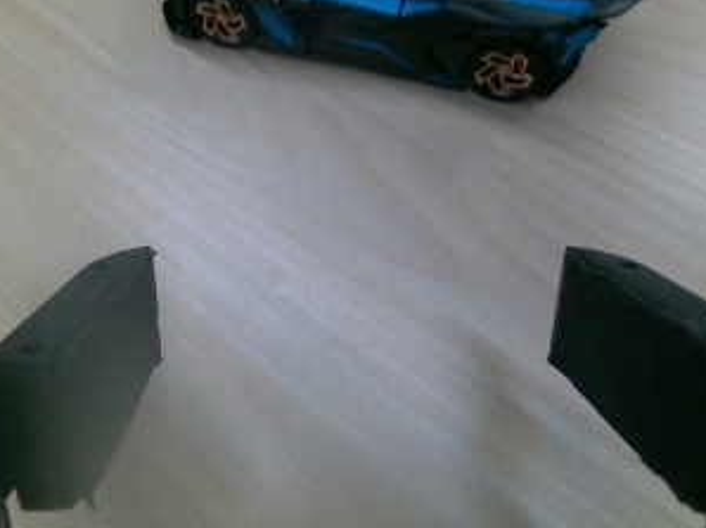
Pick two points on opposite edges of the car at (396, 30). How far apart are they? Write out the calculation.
Actual size ≈ 13.0 cm
Endpoints: (174, 30), (598, 30)
Size in the image = 598 - 174 = 424 px
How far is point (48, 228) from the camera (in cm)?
14.2
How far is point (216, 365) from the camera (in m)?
0.122
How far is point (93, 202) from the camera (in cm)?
14.5
